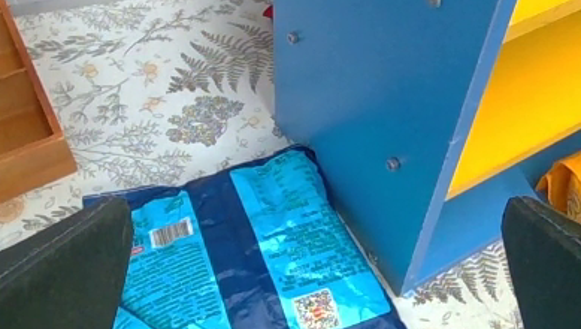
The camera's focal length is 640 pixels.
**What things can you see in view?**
I can see a blue and yellow shelf unit, a blue plastic package, a brown wooden item, an orange-yellow item and a patterned surface.

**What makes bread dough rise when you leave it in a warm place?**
Yeast

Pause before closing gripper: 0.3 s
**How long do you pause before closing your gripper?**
0.3 s

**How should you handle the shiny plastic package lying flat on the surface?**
Pinch an edge gently, avoiding tears.

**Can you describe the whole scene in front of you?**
I see a surface with a pattern of ferns and flowers, and a shelf unit with a blue side and yellow inside standing on it. A shiny printed plastic package lies flat beside the unit, and part of a brown wooden item shows on the left. Something orange-yellow is partly visible at the right edge.

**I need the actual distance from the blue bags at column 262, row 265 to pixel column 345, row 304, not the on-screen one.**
2.6 inches

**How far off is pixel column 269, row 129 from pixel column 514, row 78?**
9.2 inches

